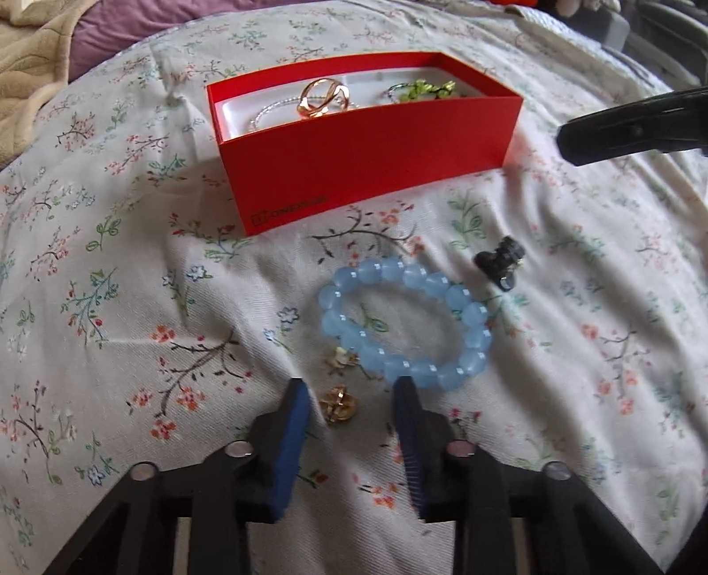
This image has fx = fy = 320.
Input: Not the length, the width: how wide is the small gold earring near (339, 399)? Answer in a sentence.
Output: My estimate is 13 mm.
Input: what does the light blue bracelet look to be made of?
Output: round, translucent glass or stone beads
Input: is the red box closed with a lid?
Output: No, it's open and you can see jewelry inside.
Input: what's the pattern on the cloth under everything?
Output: small flowers and leafy sprigs
